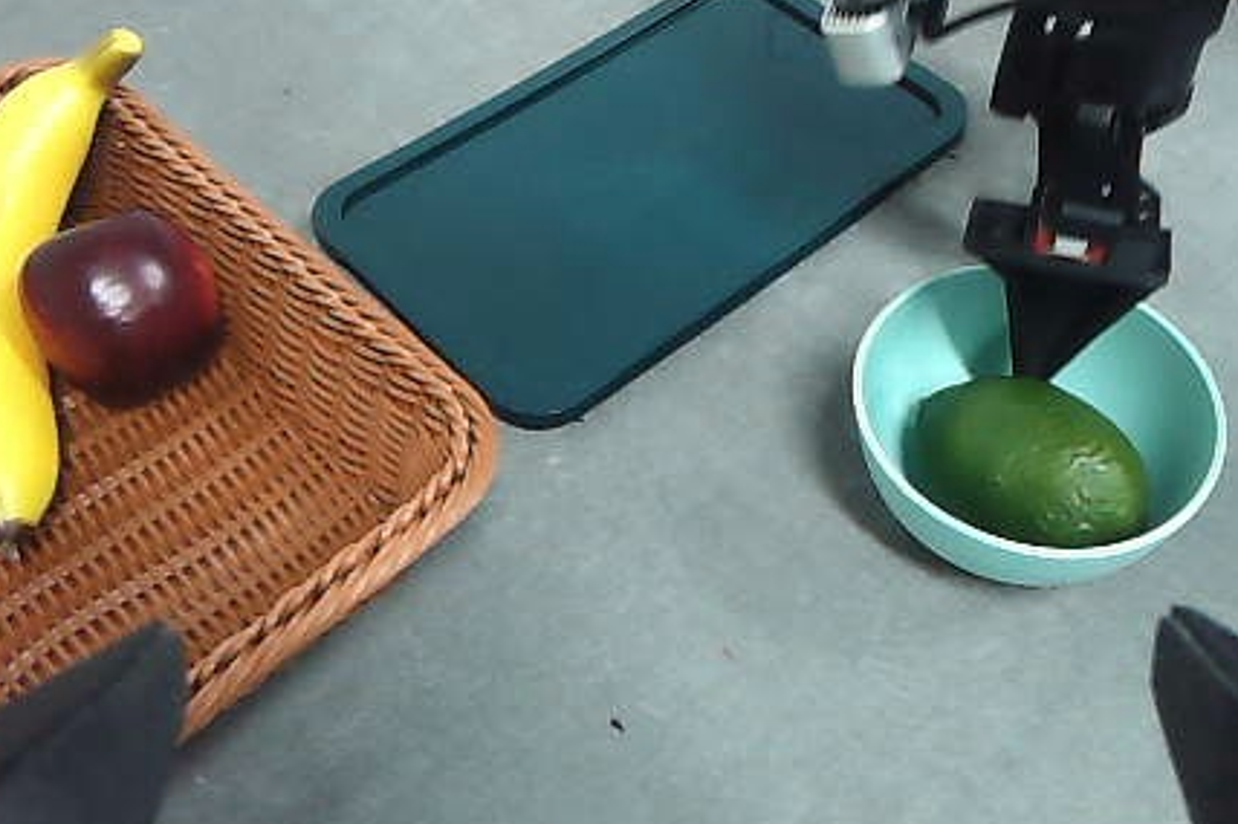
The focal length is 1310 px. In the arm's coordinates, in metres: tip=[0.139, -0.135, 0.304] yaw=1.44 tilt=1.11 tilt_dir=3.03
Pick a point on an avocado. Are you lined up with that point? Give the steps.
Avocado: at (1031, 461)
Where the gripper would land, going straight down: below the picture
Error right in the picture ≈ 0.109 m
Error up in the picture ≈ 0.207 m
Picture right, in the arm's axes = (cos(yaw), sin(yaw)) = (cos(1.44), sin(1.44)) = (0.130, 0.991)
Picture up, in the arm's axes = (-sin(yaw), cos(yaw)) = (-0.991, 0.130)
Move = error right × picture right + error up × picture up = 0.109 × (0.130, 0.991) + 0.207 × (-0.991, 0.130) = (-0.191, 0.135) m
Goal = tip + move = (0.139, -0.135) + (-0.191, 0.135) = (-0.052, 0.000) m
Length of the move = √((-0.191)² + 0.135²) = 0.234 m
Lined up (within 0.02 m)? 0.234 ≥ 0.02, so no
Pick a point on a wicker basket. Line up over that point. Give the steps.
Wicker basket: at (282, 481)
Where the gripper would land, going straight down: below the picture
Error right in the picture ≈ -0.147 m
Error up in the picture ≈ 0.216 m
Picture right, in the arm's axes = (cos(yaw), sin(yaw)) = (cos(1.44), sin(1.44)) = (0.130, 0.991)
Picture up, in the arm's axes = (-sin(yaw), cos(yaw)) = (-0.991, 0.130)
Move = error right × picture right + error up × picture up = -0.147 × (0.130, 0.991) + 0.216 × (-0.991, 0.130) = (-0.233, -0.118) m
Goal = tip + move = (0.139, -0.135) + (-0.233, -0.118) = (-0.094, -0.253) m
Length of the move = √((-0.233)² + (-0.118)²) = 0.261 m
Lined up already (within 0.02 m)? 0.261 ≥ 0.02, so no
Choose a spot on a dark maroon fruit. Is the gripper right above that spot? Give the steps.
Dark maroon fruit: at (122, 302)
Where the gripper would land, going straight down: below the picture
Error right in the picture ≈ -0.193 m
Error up in the picture ≈ 0.248 m
Picture right, in the arm's axes = (cos(yaw), sin(yaw)) = (cos(1.44), sin(1.44)) = (0.130, 0.991)
Picture up, in the arm's axes = (-sin(yaw), cos(yaw)) = (-0.991, 0.130)
Move = error right × picture right + error up × picture up = -0.193 × (0.130, 0.991) + 0.248 × (-0.991, 0.130) = (-0.271, -0.159) m
Goal = tip + move = (0.139, -0.135) + (-0.271, -0.159) = (-0.132, -0.294) m
Length of the move = √((-0.271)² + (-0.159)²) = 0.314 m
Lined up (within 0.02 m)? 0.314 ≥ 0.02, so no
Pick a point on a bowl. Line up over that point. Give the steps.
Bowl: at (901, 380)
Where the gripper would land, going straight down: below the picture
Error right in the picture ≈ 0.072 m
Error up in the picture ≈ 0.252 m
Picture right, in the arm's axes = (cos(yaw), sin(yaw)) = (cos(1.44), sin(1.44)) = (0.130, 0.991)
Picture up, in the arm's axes = (-sin(yaw), cos(yaw)) = (-0.991, 0.130)
Move = error right × picture right + error up × picture up = 0.072 × (0.130, 0.991) + 0.252 × (-0.991, 0.130) = (-0.240, 0.104) m
Goal = tip + move = (0.139, -0.135) + (-0.240, 0.104) = (-0.101, -0.031) m
Length of the move = √((-0.240)² + 0.104²) = 0.262 m
Lined up already (within 0.02 m)? 0.262 ≥ 0.02, so no
